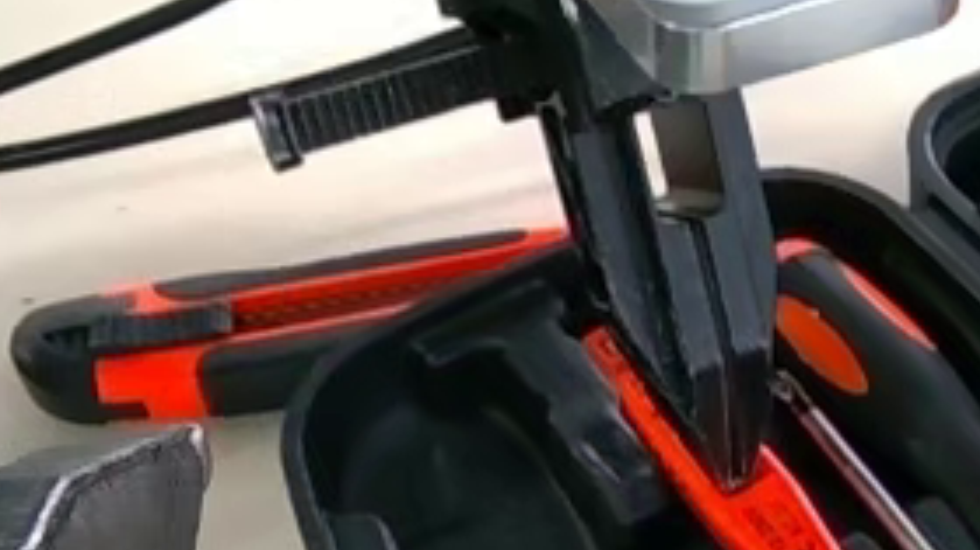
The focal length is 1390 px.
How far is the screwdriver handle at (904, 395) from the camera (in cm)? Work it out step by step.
Actual size ~ 2.2 cm
Edge pixels: (856, 440), (944, 360)
Apparent size = sqrt((944 - 856)**2 + (440 - 360)**2) = 119 px
Distance = focal length * actual size / apparent size = 1390 * 2.2 / 119 = 25.7 cm
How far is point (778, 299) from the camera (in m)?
0.28
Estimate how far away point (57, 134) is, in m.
0.35
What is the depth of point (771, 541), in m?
0.24
